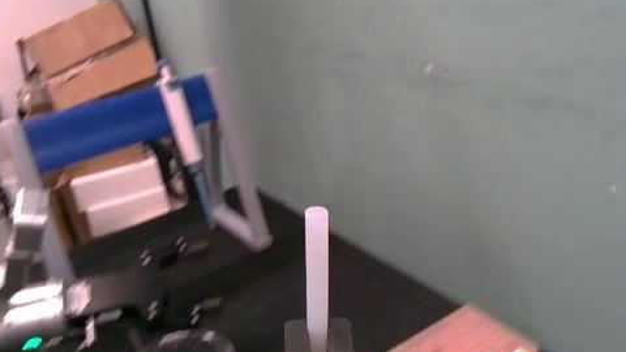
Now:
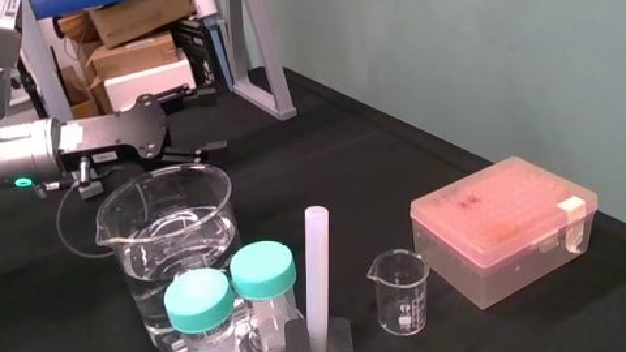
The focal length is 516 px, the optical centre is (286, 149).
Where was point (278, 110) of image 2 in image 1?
[255, 241]
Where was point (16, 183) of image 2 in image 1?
[25, 345]
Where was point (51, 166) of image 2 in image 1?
[58, 326]
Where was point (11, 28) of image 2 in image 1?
[42, 223]
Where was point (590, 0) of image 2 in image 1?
[522, 143]
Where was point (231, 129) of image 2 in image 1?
[211, 261]
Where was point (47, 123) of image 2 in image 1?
[58, 286]
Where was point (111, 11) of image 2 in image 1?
hidden
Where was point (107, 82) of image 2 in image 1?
[74, 182]
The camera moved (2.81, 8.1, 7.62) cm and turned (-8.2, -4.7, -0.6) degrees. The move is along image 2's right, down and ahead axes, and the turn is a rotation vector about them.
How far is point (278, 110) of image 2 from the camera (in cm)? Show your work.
In image 1: (255, 241)
Lens distortion: small
Corrected for the turn = (255, 241) rotated by (8.2, 4.7, 0.6) degrees = (297, 166)
Shift in y = 166 - 110 = 56 px
Pixels from centre = 166 - 149 = 17 px
Depth = (focal length × move down - pixels from centre × move ahead) / shift = (516 × 8.1 - 17 × 7.62) / 56 = (4179.6 - 129.54) / 56 = 4050.06 / 56 = 72.3 cm
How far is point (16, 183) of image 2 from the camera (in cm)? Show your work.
In image 1: (25, 345)
Lens distortion: small
Corrected for the turn = (25, 345) rotated by (8.2, 4.7, 0.6) degrees = (84, 257)
Shift in y = 257 - 183 = 74 px
Pixels from centre = 257 - 149 = 108 px
Depth = (focal length × move down - pixels from centre × move ahead) / shift = (516 × 8.1 - 108 × 7.62) / 74 = (4179.6 - 822.96) / 74 = 3356.64 / 74 = 45.4 cm
